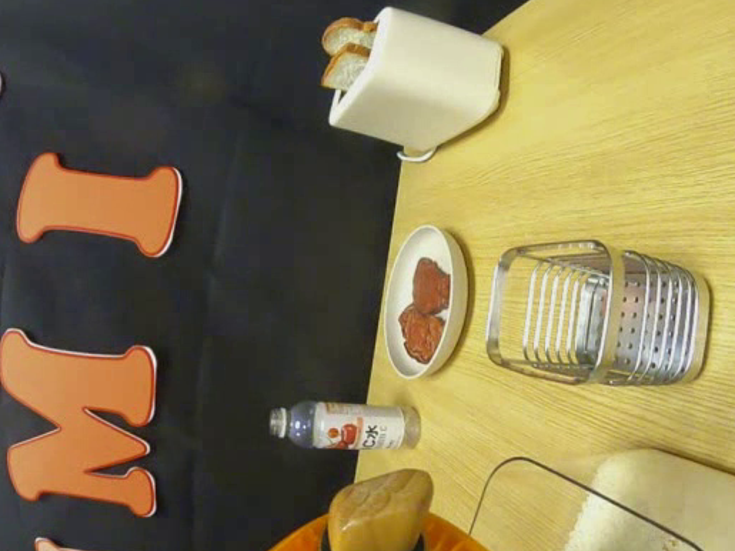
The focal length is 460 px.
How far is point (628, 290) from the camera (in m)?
0.200
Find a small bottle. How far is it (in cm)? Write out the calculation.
Pixel: (321, 424)
Endpoints: (270, 425), (418, 425)
Apparent span = 418 - 270 = 148 px
Physical span ≈ 18.3 cm
Distance from the camera = focal length * physical span / apparent span = 460 * 18.3 / 148 = 56.9 cm
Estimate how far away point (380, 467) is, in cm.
69.9
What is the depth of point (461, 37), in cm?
40.5
